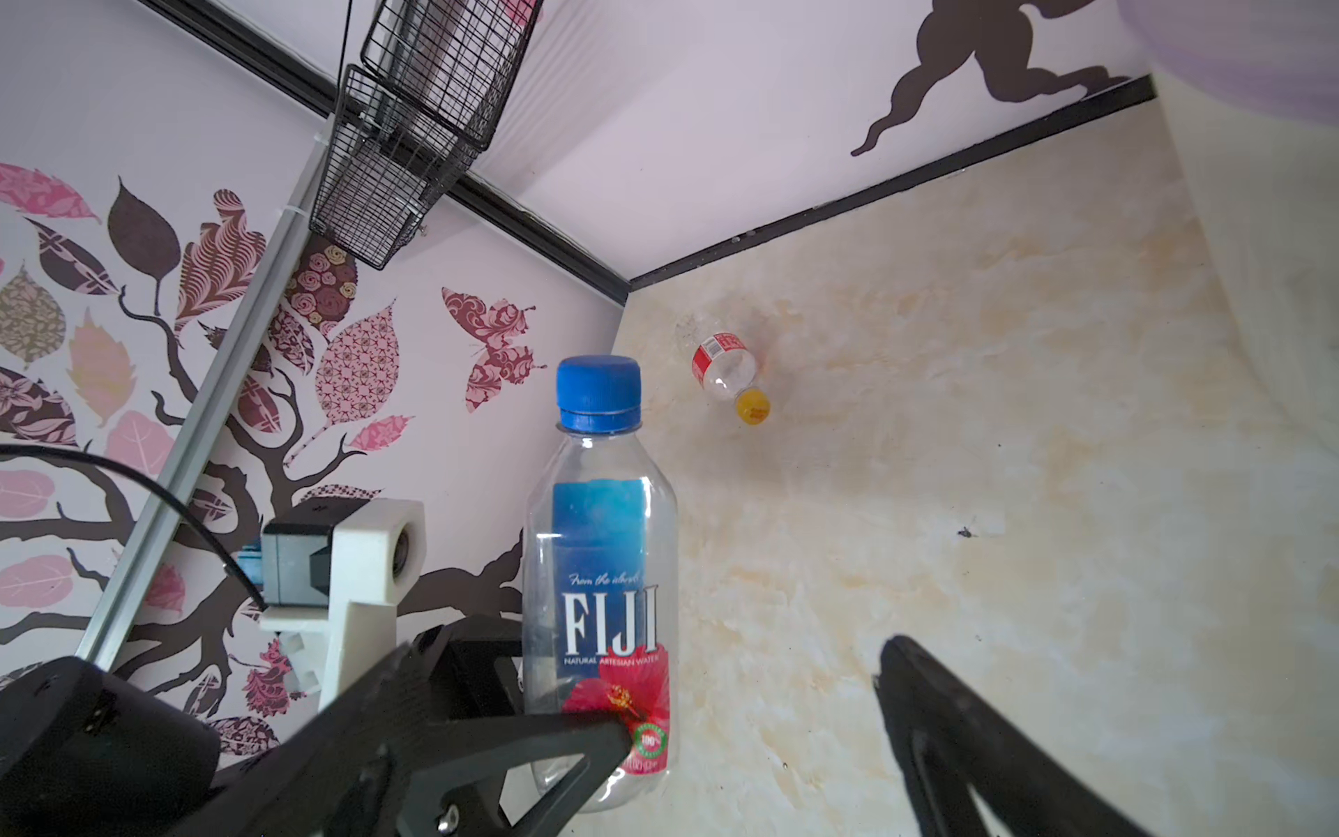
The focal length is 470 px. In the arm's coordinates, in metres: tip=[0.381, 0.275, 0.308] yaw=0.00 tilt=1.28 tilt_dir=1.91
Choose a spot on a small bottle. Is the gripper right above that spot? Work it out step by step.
Small bottle: pixel (724, 365)
Where the gripper would land: (1068, 749)
Offset right in the picture ≈ -0.140 m
Offset up in the picture ≈ 0.303 m
Picture right, in the arm's axes = (cos(yaw), sin(yaw)) = (cos(0.00), sin(0.00)) = (1.000, 0.000)
Picture up, in the arm's axes = (-sin(yaw), cos(yaw)) = (0.000, 1.000)
Move = offset right · picture right + offset up · picture up = -0.140 · (1.000, 0.000) + 0.303 · (0.000, 1.000) = (-0.140, 0.303) m
Target = tip + move = (0.381, 0.275) + (-0.140, 0.303) = (0.241, 0.578) m
Distance to move = √((-0.140)² + 0.303²) = 0.334 m
Lined up (within 0.02 m)? 0.334 ≥ 0.02, so no
